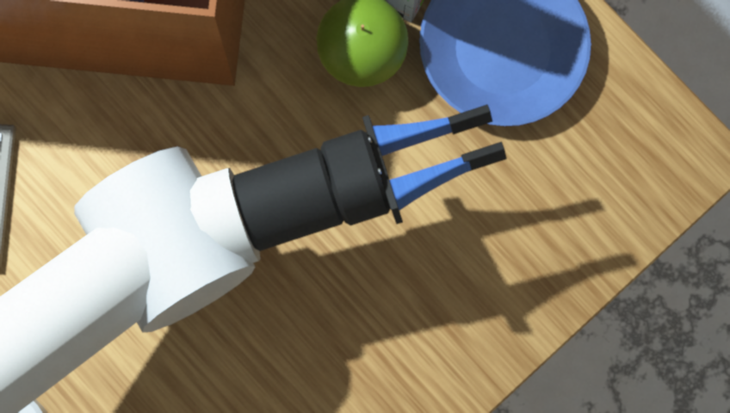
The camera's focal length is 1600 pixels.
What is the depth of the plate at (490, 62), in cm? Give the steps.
True size ≈ 15.0 cm
Opposite edges: (423, 62), (588, 62)
Size in the image = 588 − 423 = 165 px
Distance = focal length × true size ÷ size in the image = 1600 × 15.0 ÷ 165 = 145.5 cm
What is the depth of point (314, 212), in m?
1.30
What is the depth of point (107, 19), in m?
1.29
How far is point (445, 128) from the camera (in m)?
1.33
